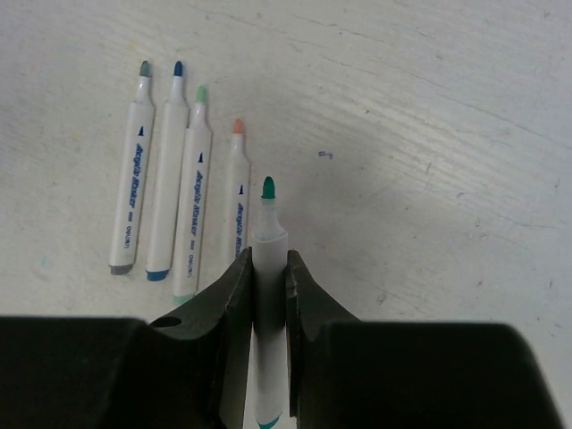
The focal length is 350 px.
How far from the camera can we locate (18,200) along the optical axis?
0.204m

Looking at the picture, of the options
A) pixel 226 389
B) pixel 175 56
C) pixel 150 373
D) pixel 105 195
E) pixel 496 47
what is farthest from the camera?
pixel 105 195

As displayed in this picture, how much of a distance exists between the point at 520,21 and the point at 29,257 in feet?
0.928

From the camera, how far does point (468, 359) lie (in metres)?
0.032

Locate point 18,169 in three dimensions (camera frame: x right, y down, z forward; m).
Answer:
(-0.155, -0.029, 0.200)

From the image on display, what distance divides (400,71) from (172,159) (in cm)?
11.4

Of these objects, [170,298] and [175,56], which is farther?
[170,298]

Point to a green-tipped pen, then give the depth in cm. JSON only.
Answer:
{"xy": [270, 222], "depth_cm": 13.9}

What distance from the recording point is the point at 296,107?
16.7 centimetres

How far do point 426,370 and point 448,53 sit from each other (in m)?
0.159

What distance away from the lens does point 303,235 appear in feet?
0.584

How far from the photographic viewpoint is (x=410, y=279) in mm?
173

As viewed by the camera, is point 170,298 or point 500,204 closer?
point 500,204

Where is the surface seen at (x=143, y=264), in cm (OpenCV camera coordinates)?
(-8.1, 2.6, 19.7)

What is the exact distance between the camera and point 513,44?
147 mm

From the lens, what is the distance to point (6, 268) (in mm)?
215

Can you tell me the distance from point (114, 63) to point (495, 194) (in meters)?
0.197

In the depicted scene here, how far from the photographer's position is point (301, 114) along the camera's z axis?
6.58 inches
